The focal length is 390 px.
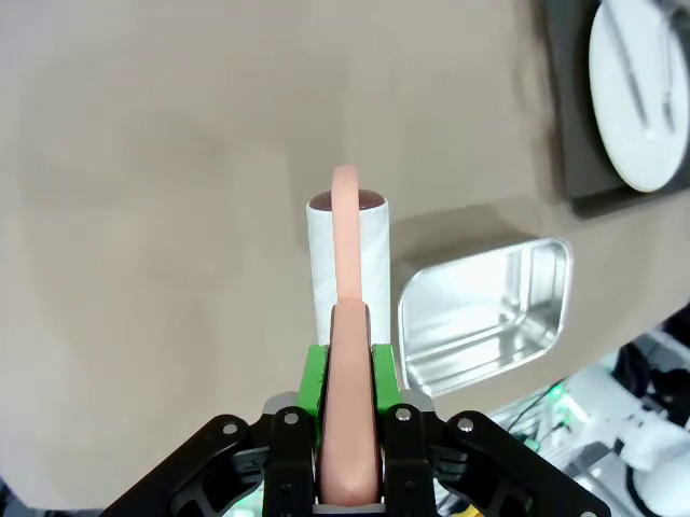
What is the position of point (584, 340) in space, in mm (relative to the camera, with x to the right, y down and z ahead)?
(338, 107, 470)

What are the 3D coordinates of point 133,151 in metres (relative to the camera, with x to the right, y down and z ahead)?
(-0.162, -0.087, 0.262)

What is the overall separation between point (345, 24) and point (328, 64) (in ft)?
0.124

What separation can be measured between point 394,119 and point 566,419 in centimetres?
73.2

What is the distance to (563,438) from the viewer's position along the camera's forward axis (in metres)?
0.727

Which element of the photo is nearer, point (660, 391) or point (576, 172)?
point (576, 172)

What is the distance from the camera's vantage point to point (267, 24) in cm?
25.8

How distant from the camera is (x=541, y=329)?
38.3 centimetres

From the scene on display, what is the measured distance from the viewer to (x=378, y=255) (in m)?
0.189

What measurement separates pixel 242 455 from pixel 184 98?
260 mm

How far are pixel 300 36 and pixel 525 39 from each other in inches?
8.75

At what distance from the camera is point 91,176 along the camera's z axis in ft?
0.845

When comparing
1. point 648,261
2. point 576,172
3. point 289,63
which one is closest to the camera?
point 289,63

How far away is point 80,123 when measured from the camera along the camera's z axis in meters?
0.242

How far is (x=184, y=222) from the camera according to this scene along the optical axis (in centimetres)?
29.1

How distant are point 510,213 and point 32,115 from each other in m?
0.446

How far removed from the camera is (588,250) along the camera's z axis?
0.418 meters

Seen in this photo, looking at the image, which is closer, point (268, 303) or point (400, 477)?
point (400, 477)

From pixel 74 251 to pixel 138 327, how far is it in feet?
0.283

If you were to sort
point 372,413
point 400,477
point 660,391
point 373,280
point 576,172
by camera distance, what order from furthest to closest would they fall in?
1. point 660,391
2. point 576,172
3. point 373,280
4. point 372,413
5. point 400,477

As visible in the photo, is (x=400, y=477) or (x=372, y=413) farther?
(x=372, y=413)

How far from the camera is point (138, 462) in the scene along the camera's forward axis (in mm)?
344

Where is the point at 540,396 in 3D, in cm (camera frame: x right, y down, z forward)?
(39.7, 26.8, 69.2)
